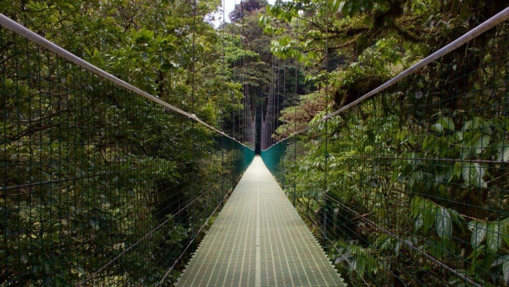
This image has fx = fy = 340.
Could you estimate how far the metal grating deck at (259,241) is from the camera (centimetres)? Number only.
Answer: 282.8
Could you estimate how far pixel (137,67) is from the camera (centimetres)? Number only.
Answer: 236.6
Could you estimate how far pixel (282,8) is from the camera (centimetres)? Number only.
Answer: 296.1
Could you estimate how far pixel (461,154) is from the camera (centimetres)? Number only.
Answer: 135.4
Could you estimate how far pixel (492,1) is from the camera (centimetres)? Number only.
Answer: 172.1
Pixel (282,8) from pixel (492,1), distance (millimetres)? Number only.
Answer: 1645
